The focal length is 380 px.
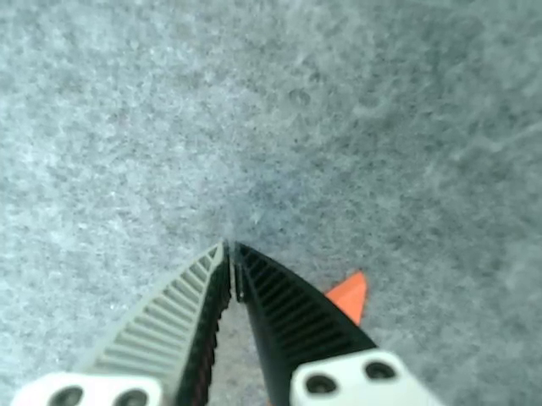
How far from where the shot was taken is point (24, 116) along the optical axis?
0.107m

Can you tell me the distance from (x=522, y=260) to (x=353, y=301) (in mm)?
58

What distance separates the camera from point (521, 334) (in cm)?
13.9

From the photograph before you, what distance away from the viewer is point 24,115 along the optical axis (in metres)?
0.107

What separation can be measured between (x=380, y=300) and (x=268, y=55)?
88 mm

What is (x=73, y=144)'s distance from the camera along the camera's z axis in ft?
0.363

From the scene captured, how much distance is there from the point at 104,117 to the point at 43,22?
0.027 meters

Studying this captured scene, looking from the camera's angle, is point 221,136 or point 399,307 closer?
point 221,136

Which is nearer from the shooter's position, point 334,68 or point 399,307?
point 334,68

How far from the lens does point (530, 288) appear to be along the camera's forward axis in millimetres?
132

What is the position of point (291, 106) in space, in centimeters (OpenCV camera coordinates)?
(0.6, -2.8, 10.8)

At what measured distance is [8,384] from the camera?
14.3cm

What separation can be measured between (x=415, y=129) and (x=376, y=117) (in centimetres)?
1.2

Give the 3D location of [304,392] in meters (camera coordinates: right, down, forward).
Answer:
(0.006, 0.033, 0.068)

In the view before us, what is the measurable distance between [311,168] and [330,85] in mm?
24

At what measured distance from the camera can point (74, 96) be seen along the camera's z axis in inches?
4.17

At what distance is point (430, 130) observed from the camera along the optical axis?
0.110m

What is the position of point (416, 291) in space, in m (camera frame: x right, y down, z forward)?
(0.051, 0.030, 0.132)

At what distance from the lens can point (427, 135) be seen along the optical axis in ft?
0.364

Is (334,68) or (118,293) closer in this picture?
(334,68)

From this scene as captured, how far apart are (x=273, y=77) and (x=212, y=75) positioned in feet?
0.055
